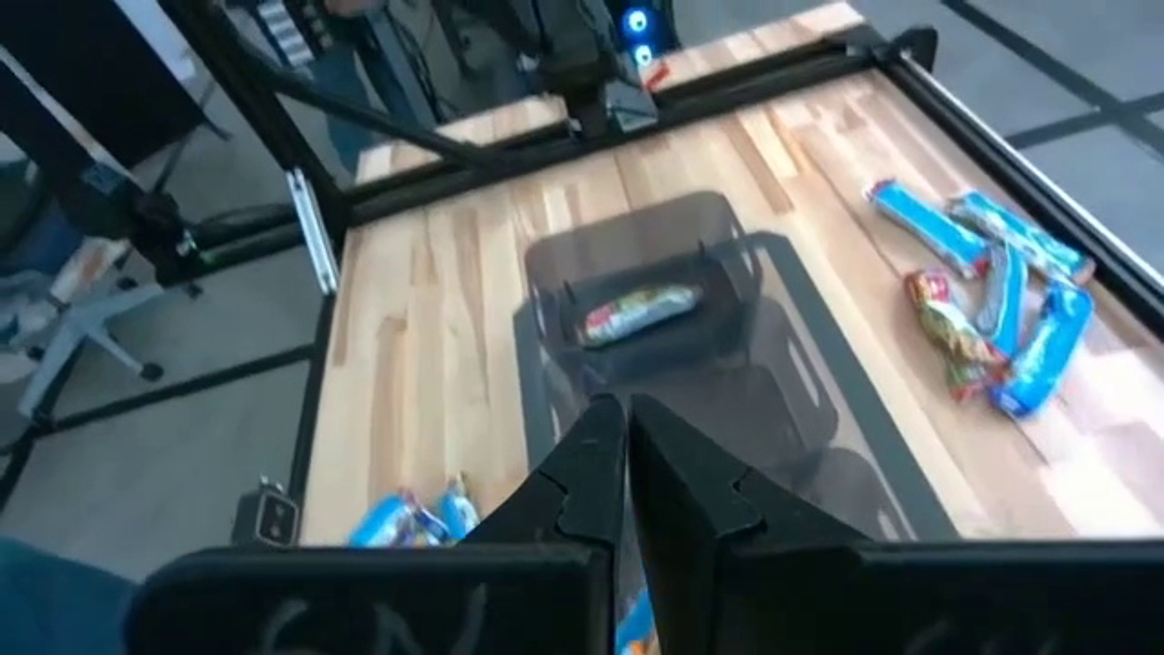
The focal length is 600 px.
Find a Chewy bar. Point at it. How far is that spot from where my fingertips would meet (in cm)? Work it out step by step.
Where the fingertips would meet: at (635, 425), depth ≈ 10.9 cm
Chewy bar: at (959, 246), depth ≈ 52.8 cm
Ahead = object depth - fingertip depth = 52.8 - 10.9 = 41.9 cm
Right of the fingertips ≈ 33.1 cm
Down from the fingertips ≈ -8.8 cm
Total distance = √(ahead² + right² + down²) = √(41.9² + 33.1² + (-8.8)²) = 54.1 cm
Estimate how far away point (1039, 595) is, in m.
0.035
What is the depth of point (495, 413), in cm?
55.9
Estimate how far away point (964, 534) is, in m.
0.401
